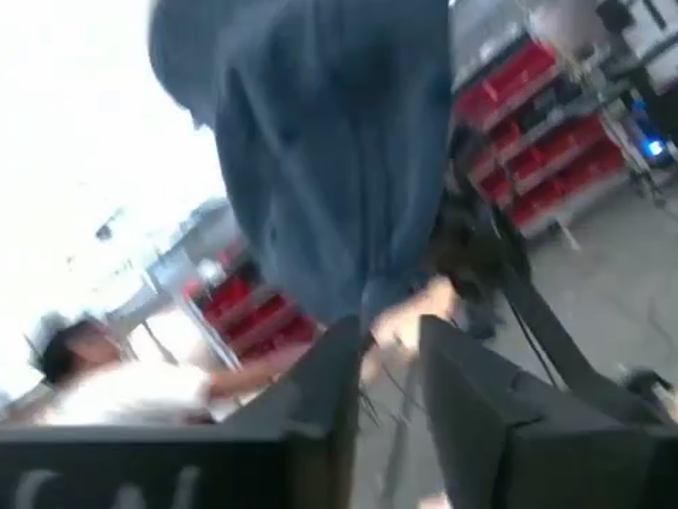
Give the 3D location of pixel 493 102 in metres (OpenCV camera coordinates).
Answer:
(1.453, -1.426, 4.254)

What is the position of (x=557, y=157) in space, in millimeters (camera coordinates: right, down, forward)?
(2041, -905, 4214)

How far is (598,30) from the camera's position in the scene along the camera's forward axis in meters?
3.92

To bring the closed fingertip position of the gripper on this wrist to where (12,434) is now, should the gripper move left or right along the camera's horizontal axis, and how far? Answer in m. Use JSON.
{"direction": "left", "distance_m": 0.038}

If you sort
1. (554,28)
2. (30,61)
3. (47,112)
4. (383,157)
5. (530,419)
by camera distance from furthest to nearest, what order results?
(554,28)
(47,112)
(30,61)
(383,157)
(530,419)

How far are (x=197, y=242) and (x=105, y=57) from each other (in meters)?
2.40

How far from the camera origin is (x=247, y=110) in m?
0.21

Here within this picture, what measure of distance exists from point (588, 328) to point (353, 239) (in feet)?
10.05

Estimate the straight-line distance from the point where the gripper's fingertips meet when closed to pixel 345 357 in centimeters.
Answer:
3.0

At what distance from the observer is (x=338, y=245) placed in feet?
0.67

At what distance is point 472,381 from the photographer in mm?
71

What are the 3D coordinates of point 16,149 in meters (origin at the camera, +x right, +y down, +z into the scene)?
(-2.152, -0.702, 3.077)

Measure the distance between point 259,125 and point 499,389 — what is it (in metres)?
0.17

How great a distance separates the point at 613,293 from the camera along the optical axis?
9.623 feet

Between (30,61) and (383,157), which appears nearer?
(383,157)

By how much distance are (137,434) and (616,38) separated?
4706 millimetres

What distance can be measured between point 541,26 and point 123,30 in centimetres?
345.0

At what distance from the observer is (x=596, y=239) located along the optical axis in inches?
150.68

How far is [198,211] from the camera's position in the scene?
5131mm

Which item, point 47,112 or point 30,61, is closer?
point 30,61

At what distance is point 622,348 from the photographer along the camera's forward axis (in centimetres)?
241.4

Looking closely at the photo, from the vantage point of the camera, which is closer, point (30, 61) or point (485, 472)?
point (485, 472)

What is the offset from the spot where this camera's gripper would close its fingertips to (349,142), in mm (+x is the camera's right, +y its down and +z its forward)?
(-8, -67, 82)

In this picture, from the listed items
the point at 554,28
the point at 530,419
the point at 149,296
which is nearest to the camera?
the point at 530,419

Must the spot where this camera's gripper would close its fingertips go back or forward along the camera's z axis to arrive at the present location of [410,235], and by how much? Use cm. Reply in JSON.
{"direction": "forward", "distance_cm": 8.3}

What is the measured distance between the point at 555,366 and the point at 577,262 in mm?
3530

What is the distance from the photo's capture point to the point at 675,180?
379.2 cm
